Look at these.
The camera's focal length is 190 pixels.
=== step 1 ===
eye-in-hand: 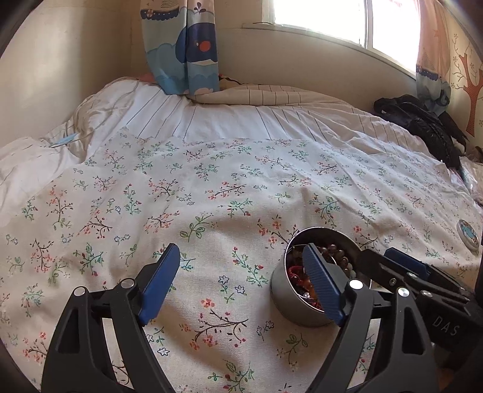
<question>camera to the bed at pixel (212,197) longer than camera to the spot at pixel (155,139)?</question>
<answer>Nope.</answer>
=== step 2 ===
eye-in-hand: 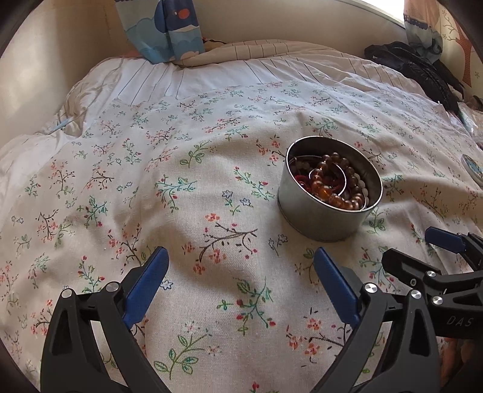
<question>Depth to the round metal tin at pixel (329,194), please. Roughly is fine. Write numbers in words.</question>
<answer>Fourteen centimetres.</answer>
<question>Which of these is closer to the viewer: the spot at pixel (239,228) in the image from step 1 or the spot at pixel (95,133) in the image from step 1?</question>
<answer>The spot at pixel (239,228) in the image from step 1.</answer>
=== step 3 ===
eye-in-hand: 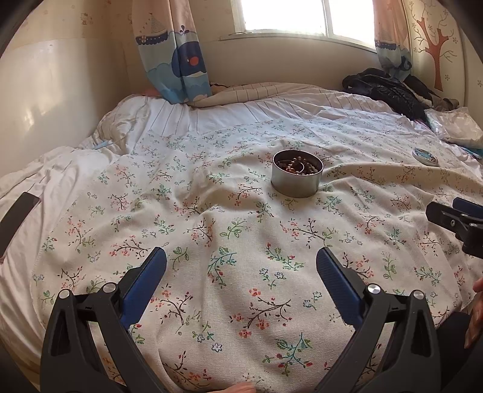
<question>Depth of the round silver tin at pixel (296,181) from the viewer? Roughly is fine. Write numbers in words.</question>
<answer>Thirty-two centimetres.</answer>
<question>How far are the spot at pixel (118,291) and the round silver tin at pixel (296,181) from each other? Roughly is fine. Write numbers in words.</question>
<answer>Thirty centimetres.</answer>
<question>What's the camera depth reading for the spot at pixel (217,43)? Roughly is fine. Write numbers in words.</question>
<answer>Eighty-six centimetres.</answer>
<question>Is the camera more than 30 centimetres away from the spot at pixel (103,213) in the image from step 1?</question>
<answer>Nope.</answer>
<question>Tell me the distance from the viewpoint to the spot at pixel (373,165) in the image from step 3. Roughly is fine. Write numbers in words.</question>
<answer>Thirty-two centimetres.</answer>
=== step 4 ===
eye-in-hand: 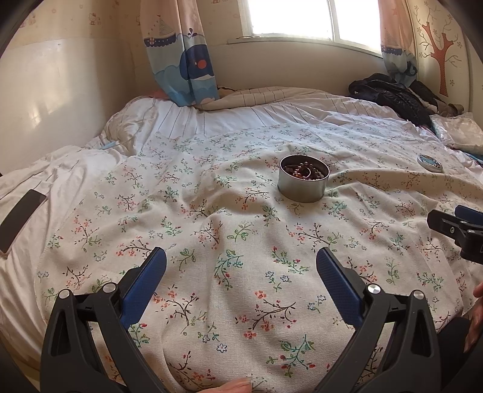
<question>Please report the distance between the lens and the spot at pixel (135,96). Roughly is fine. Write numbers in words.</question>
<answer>Ninety-nine centimetres.</answer>
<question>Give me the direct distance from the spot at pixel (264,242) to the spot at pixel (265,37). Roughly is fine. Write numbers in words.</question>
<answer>One hundred twenty-three centimetres.</answer>
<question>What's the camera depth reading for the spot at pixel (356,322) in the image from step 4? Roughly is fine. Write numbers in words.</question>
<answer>Five centimetres.</answer>
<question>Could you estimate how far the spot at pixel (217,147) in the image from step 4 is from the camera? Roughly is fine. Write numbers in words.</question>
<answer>Fifty-four centimetres.</answer>
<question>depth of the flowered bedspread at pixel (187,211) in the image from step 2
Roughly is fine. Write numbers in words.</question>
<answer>Fifteen centimetres.</answer>
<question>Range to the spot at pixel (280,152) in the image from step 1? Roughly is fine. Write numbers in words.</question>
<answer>Forty-two centimetres.</answer>
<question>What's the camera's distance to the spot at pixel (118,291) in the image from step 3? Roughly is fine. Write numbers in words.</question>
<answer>Six centimetres.</answer>
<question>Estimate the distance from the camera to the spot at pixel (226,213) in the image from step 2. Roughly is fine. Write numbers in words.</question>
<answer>Sixteen centimetres.</answer>
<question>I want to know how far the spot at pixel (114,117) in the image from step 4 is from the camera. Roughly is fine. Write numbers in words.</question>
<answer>Sixty-seven centimetres.</answer>
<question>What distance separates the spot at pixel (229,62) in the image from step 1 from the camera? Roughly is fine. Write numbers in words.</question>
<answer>Seventy-eight centimetres.</answer>
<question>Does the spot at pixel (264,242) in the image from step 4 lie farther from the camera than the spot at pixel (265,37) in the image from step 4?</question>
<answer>Nope.</answer>
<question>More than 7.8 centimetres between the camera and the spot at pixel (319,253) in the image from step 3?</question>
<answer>Yep.</answer>
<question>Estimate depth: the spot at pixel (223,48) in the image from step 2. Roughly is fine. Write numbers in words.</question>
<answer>Sixty-one centimetres.</answer>
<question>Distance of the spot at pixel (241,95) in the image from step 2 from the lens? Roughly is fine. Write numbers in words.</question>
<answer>Thirty-six centimetres.</answer>
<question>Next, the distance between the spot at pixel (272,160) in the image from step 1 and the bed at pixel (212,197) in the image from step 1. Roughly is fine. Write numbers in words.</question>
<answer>Seventeen centimetres.</answer>
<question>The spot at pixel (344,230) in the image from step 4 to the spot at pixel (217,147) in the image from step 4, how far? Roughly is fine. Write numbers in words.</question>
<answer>Forty-two centimetres.</answer>
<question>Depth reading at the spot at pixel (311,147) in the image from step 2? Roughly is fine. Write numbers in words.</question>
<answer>Eighteen centimetres.</answer>
